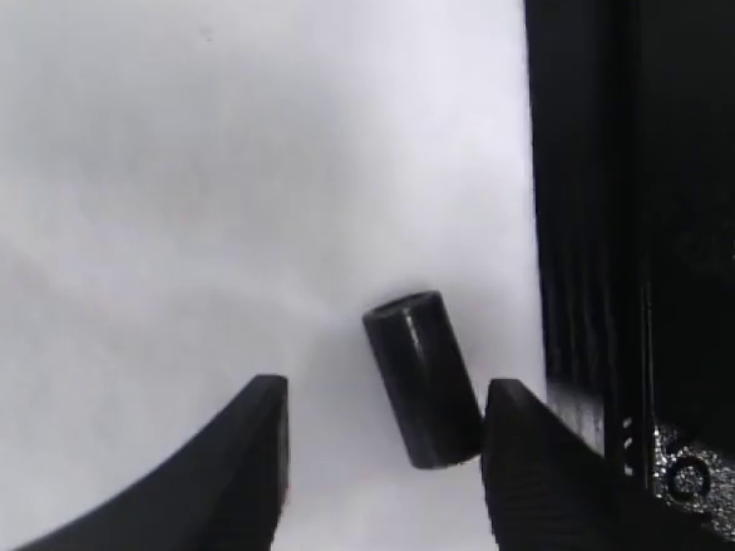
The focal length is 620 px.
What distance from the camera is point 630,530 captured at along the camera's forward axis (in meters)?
0.070

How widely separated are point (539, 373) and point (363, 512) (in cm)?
5.0

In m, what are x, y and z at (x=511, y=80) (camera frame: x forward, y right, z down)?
(0.141, 0.033, -0.045)

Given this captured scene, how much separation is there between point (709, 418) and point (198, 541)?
12.1cm

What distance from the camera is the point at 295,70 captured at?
133 millimetres

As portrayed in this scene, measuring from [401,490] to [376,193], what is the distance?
6.5cm

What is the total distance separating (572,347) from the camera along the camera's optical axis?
14.2cm

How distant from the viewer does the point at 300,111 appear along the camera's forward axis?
133mm

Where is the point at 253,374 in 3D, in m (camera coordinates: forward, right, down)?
(0.133, -0.024, 0.021)

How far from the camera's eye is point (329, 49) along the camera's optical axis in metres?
0.134

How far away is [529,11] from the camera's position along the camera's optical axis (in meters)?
0.140

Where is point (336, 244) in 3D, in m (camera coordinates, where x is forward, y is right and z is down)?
(0.135, -0.007, -0.007)

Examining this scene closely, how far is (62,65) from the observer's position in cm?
12.7

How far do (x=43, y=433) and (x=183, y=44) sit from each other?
0.084m

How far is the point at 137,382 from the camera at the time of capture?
5.08 inches

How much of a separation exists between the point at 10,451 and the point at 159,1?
0.095 metres

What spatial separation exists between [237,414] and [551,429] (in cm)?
4.8

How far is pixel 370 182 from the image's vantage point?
0.136m
